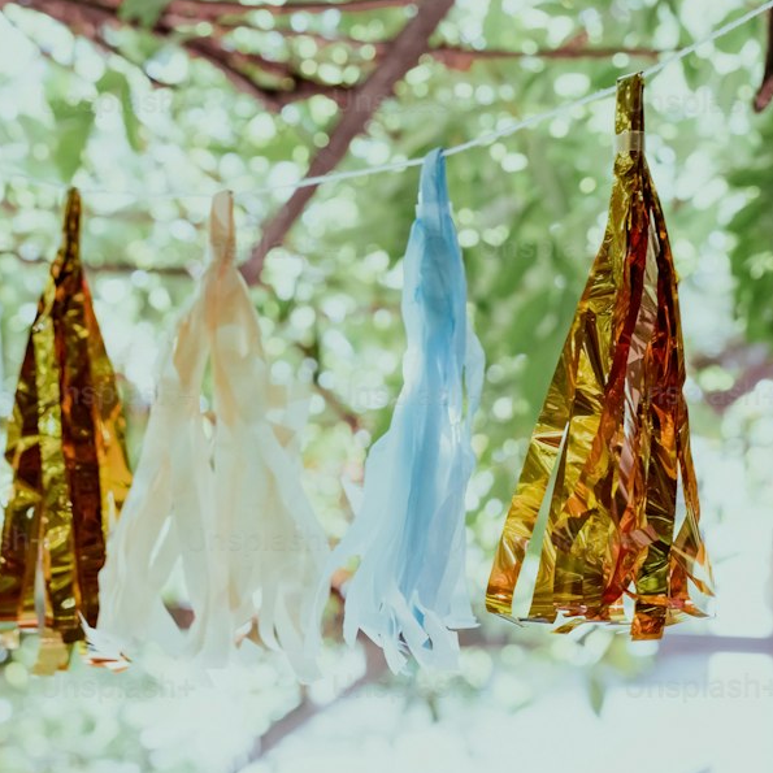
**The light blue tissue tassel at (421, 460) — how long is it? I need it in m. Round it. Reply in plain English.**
About 0.3 metres.

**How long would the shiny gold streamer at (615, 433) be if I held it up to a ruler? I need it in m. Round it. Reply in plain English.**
I'd put the shiny gold streamer at (615, 433) at 0.3 metres.

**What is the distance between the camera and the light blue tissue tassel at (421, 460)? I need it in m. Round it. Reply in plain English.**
The depth is 1.7 metres.

